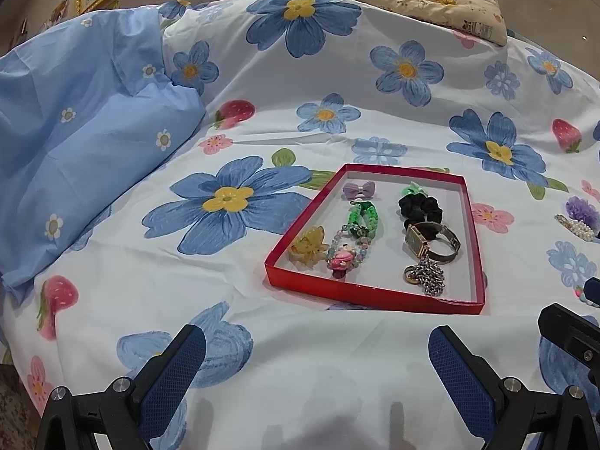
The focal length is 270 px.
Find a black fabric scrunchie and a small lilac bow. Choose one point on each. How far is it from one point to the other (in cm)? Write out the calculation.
Black fabric scrunchie: pixel (419, 208), depth: about 34.5 cm
Small lilac bow: pixel (352, 190), depth: about 39.8 cm
Offset in the image plane: about 9.4 cm
Depth offset = 39.8 - 34.5 = 5.3 cm
Straight-line distance = sqrt(offset in the image plane^2 + depth offset^2) = sqrt(9.4^2 + 5.3^2) = 10.8 cm
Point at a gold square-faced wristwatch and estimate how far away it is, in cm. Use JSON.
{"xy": [417, 241], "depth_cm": 28.2}
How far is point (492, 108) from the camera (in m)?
0.498
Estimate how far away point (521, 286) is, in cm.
23.3
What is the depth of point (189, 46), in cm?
51.7
